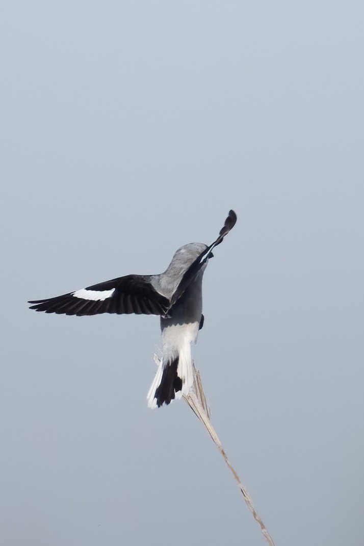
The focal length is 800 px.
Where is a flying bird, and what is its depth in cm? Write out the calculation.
Pixel: (159, 302)
Endpoints: (31, 308), (202, 302)
Size in the image = √((202 − 31)² + (308 − 302)²) = 171 px
True size ≈ 15.5 cm
Distance = focal length × true size ÷ size in the image = 800 × 15.5 ÷ 171 = 72.5 cm
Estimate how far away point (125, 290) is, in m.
0.727
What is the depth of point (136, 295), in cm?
72.1
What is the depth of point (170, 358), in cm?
74.1
